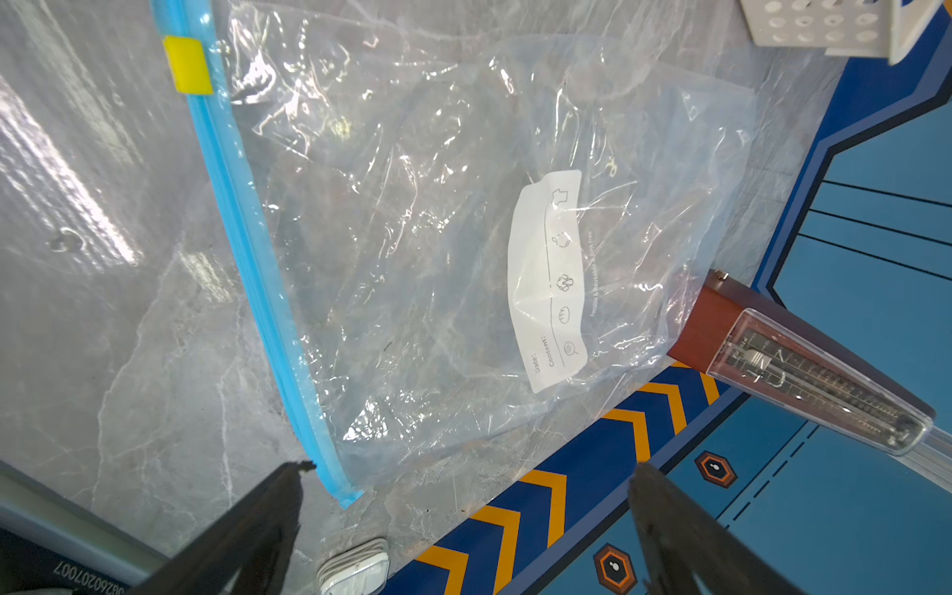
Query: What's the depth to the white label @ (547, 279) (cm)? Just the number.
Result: 22.8
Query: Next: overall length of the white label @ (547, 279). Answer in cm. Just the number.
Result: 13.5
